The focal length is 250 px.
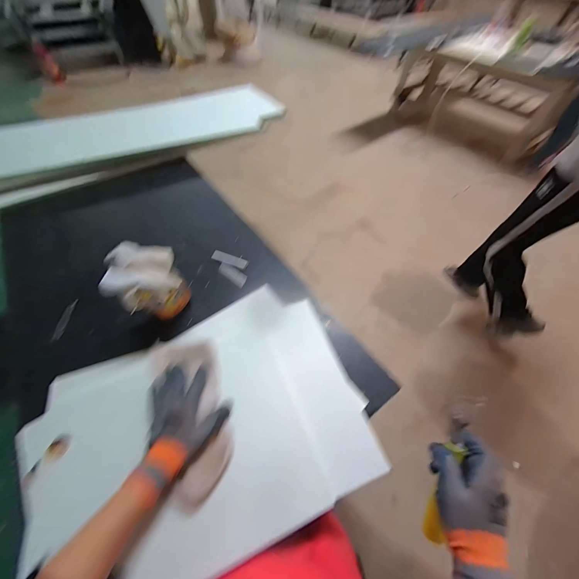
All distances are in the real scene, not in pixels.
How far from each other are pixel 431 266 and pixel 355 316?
741 mm

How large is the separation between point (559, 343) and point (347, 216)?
4.406ft

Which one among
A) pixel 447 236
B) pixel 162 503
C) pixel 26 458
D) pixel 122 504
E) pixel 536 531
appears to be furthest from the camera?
pixel 447 236

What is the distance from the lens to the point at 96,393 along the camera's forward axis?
503 millimetres

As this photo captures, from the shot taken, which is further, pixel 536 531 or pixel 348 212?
pixel 348 212

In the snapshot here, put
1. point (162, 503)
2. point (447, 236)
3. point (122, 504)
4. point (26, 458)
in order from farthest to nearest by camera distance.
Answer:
point (447, 236)
point (26, 458)
point (162, 503)
point (122, 504)

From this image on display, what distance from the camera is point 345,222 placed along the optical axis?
1.814 m

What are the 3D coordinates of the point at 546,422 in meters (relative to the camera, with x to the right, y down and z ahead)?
(1.261, 0.650, 1.221)

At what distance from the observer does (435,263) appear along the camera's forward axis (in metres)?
1.747

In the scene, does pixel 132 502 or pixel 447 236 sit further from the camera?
pixel 447 236

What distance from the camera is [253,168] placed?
1989 mm

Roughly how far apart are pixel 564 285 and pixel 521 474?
0.889m

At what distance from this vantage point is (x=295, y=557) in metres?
0.354

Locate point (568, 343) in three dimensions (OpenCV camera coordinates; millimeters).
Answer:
(1356, 264, 1211)

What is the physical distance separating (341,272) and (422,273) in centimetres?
57.4

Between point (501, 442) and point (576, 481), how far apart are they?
0.397 meters

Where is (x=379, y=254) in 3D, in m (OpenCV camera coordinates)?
(0.650, -0.250, 1.804)

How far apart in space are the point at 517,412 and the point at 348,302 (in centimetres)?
97.2

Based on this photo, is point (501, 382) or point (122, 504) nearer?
point (122, 504)

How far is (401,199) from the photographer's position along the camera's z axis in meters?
1.698

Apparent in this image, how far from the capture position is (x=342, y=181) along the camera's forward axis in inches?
74.20

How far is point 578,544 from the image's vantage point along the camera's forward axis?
3.524ft

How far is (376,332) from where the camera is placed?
4.730 feet
